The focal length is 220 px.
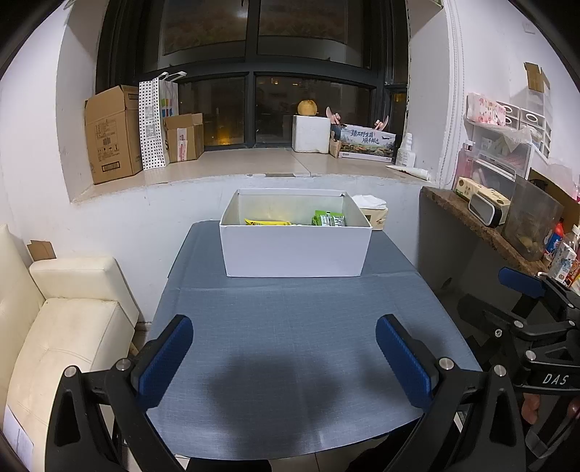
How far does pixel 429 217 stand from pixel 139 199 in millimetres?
1137

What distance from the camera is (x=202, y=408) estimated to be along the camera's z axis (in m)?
0.23

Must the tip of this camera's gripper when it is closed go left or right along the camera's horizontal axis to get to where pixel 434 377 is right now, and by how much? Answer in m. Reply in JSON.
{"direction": "right", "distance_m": 0.052}

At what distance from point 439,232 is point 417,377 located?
1.09 m

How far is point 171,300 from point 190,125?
748 mm

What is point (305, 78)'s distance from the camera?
2.993 feet

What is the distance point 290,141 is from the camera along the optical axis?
1110 mm

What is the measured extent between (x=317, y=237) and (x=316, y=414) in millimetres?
292

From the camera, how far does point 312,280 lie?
451 millimetres

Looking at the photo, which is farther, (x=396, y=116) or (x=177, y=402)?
(x=396, y=116)

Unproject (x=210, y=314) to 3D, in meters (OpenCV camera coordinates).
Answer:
(-0.134, 0.110, 0.367)

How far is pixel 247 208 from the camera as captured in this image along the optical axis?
0.58m

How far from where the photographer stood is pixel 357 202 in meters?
0.58

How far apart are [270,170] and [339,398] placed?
0.65 meters

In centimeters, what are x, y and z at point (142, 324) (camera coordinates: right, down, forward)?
(-72.4, 36.6, 91.2)

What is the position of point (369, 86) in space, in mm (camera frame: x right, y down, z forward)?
(472, -931, 935)

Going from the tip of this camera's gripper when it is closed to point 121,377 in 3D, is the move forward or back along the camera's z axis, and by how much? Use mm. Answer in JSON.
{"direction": "back", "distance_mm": 76}

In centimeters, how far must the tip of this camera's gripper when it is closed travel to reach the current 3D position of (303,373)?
20.9

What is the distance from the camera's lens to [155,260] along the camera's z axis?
0.73 m

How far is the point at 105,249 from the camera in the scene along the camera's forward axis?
0.66 metres

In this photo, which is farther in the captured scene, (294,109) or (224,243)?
(294,109)

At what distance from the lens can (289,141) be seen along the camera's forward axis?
43.62 inches

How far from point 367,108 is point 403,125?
0.28 m

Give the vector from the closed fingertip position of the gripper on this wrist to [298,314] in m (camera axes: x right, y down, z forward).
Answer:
(0.021, 0.075, 0.246)

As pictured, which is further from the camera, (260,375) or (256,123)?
(256,123)

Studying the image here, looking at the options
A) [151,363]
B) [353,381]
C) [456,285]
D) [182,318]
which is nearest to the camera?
[151,363]

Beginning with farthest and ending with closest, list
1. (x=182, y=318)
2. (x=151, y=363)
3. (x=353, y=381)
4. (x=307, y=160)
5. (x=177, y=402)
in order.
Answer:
(x=307, y=160) → (x=353, y=381) → (x=177, y=402) → (x=182, y=318) → (x=151, y=363)
